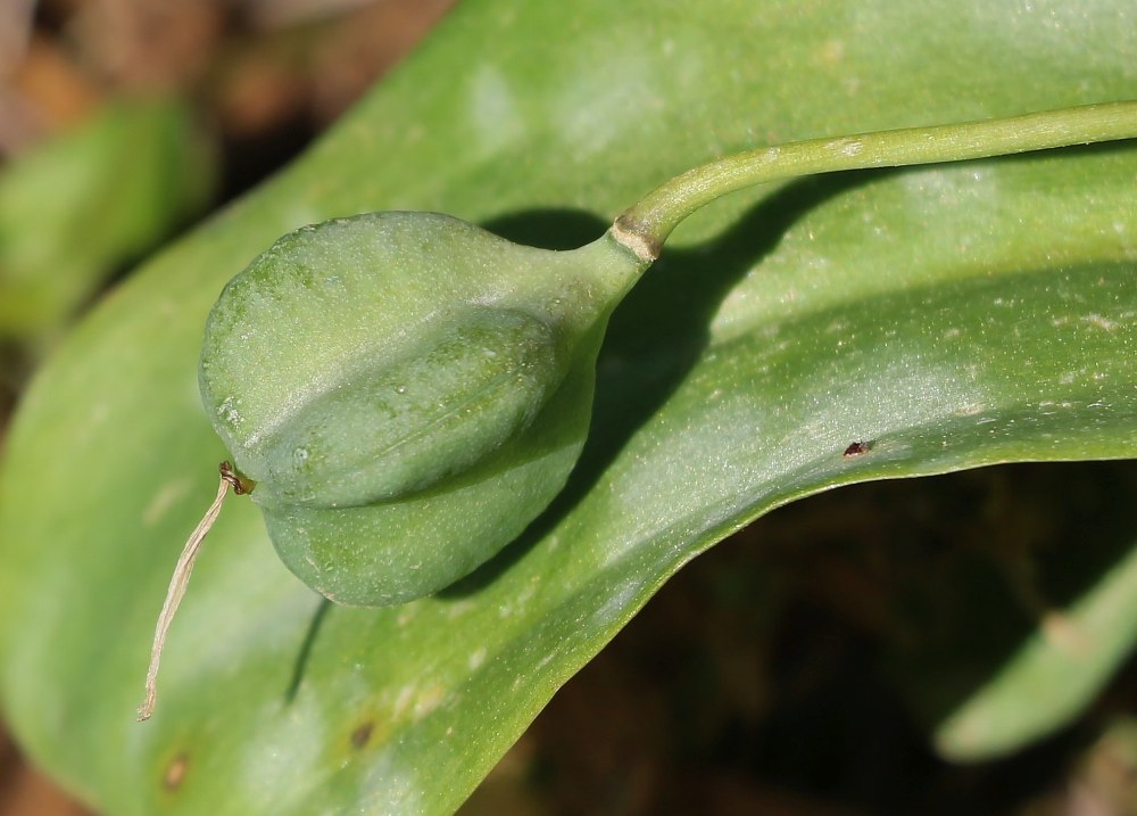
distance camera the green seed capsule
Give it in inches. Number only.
2.5
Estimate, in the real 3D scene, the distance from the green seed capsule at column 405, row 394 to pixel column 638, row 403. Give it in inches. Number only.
0.4
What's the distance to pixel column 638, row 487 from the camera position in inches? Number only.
2.7
